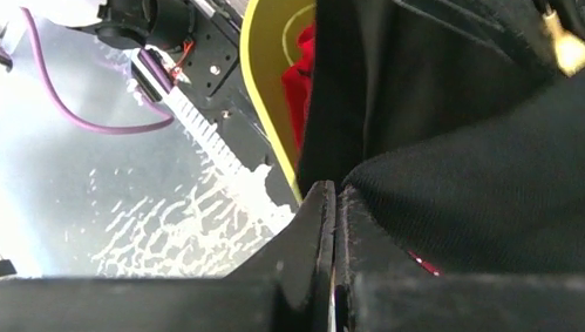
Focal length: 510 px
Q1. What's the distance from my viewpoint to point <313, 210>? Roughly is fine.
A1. 12 centimeters

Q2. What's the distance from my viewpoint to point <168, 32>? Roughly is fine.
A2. 57 centimeters

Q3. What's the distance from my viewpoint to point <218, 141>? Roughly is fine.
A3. 60 centimeters

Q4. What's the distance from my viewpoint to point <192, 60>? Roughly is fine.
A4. 62 centimeters

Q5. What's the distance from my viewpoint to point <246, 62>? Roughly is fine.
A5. 38 centimeters

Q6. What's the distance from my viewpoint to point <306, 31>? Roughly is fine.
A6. 41 centimeters

